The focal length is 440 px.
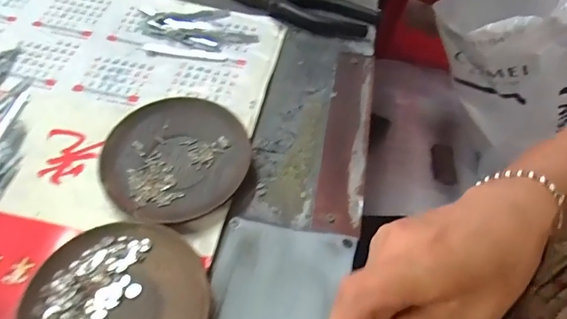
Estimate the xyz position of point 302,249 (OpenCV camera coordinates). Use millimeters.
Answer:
(13, 64, 322)

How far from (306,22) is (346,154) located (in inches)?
6.49

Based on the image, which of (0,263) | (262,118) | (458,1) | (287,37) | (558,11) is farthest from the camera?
(458,1)

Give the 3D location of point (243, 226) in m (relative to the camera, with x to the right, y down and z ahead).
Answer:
(-0.030, 0.049, 0.330)

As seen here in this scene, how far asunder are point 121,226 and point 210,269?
0.232 ft

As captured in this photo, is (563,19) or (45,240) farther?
(563,19)

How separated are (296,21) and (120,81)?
7.57 inches

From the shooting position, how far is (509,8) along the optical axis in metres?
0.881

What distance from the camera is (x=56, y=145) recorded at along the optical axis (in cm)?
37.2

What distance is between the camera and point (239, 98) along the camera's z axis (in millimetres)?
407

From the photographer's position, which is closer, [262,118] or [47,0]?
[262,118]

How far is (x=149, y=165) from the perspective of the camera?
1.175 feet

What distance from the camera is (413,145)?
3.620 feet

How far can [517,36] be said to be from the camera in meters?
0.711

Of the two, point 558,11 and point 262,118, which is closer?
point 262,118

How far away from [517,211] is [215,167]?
0.707ft

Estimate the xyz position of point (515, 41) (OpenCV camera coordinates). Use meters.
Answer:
(0.377, -0.193, 0.718)

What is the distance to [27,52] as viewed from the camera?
43.4 centimetres

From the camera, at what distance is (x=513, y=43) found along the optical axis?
2.363 feet

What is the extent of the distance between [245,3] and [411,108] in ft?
2.430

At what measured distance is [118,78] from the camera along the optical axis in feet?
1.383

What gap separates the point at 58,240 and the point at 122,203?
5.1cm

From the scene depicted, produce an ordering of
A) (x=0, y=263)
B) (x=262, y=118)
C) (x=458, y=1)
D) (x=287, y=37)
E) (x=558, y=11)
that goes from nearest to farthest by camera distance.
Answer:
(x=0, y=263) → (x=262, y=118) → (x=287, y=37) → (x=558, y=11) → (x=458, y=1)
